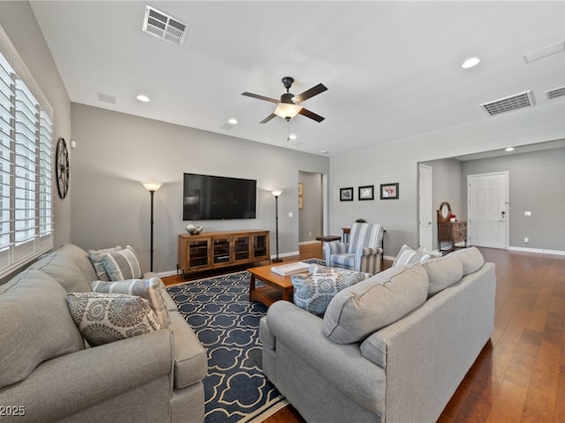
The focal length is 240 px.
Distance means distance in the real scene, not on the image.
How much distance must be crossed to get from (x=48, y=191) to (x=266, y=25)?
260cm

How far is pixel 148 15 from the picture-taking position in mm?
1940

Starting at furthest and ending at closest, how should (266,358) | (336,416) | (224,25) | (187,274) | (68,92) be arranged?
(187,274), (68,92), (224,25), (266,358), (336,416)

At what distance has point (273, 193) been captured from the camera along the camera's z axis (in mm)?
5443

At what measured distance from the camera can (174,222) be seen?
4.43 meters

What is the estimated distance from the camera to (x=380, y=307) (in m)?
1.07

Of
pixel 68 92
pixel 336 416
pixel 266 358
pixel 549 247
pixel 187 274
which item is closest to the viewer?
pixel 336 416

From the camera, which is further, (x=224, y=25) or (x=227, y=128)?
(x=227, y=128)

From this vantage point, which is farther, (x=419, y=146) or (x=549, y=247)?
(x=549, y=247)

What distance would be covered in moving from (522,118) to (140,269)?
222 inches

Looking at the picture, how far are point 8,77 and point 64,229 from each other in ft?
7.37

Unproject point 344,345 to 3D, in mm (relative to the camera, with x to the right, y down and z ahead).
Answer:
(292, 625, 1111)

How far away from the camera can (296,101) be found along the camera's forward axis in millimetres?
2700

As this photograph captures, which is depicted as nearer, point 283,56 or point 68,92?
point 283,56

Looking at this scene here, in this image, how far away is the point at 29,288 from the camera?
3.57 ft

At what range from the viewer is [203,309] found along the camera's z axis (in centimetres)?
287

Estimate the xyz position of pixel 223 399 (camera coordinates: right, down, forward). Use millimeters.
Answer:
(-381, 1219, 1555)

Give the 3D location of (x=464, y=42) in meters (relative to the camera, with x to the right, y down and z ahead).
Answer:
(1.68, -1.57, 2.17)

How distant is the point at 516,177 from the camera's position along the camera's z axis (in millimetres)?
6265

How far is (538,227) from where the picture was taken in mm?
5959

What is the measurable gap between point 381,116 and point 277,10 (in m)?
2.66

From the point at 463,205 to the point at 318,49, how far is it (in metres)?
7.36

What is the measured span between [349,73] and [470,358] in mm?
2878
